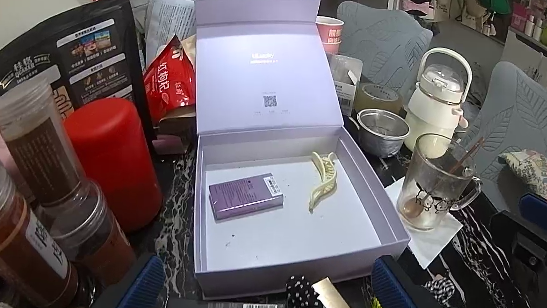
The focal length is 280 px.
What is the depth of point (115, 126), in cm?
25.6
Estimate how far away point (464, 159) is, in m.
0.292
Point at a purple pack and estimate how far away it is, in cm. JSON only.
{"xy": [259, 192], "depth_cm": 36.5}
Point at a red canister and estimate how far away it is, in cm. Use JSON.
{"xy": [105, 131], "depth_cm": 24.8}
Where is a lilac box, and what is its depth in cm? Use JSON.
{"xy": [266, 96], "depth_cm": 41.7}
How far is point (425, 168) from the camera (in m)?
0.280
